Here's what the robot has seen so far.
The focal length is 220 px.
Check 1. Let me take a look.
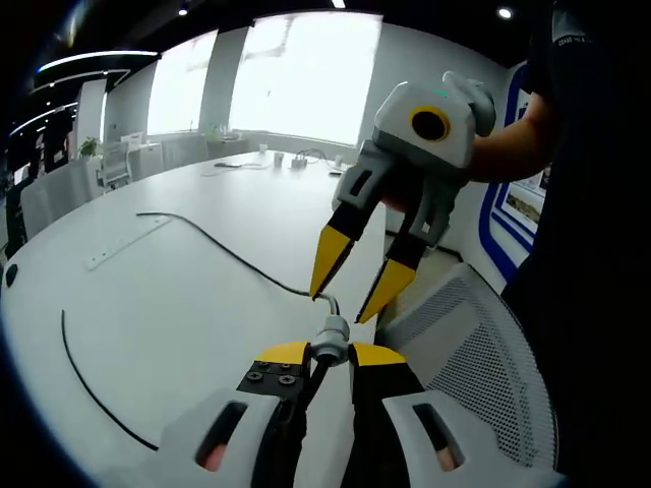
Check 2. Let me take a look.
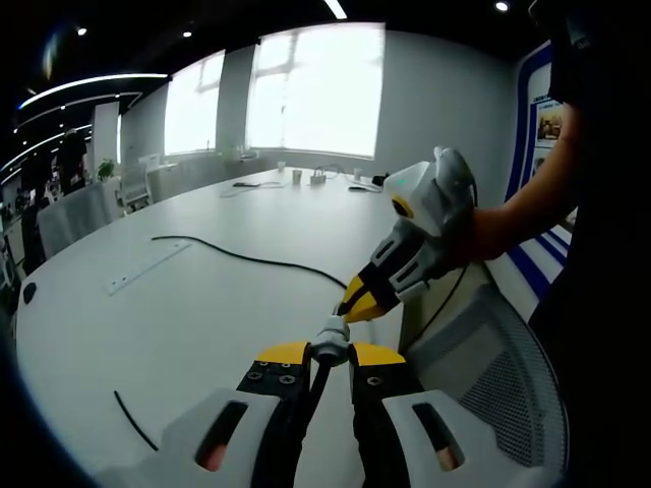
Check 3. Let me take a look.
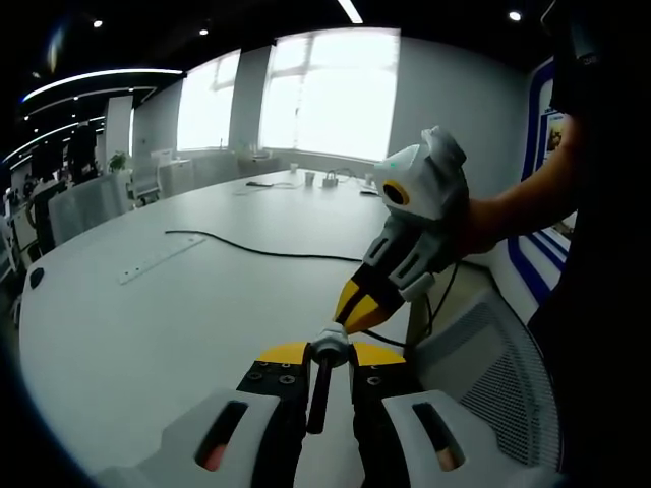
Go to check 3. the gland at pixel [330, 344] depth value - 4.5 in
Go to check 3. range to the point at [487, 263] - 87.5 in
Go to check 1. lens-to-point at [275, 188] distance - 34.3 in
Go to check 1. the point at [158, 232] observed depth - 17.0 in
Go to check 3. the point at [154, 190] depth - 100.0 in
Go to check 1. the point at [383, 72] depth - 70.8 in
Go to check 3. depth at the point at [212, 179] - 68.6 in
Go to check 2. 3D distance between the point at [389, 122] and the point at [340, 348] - 99.5 in
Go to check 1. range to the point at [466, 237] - 87.8 in
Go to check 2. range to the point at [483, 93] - 58.2 in
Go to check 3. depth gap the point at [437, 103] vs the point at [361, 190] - 12.4 in
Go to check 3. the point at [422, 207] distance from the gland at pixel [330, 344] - 5.0 in
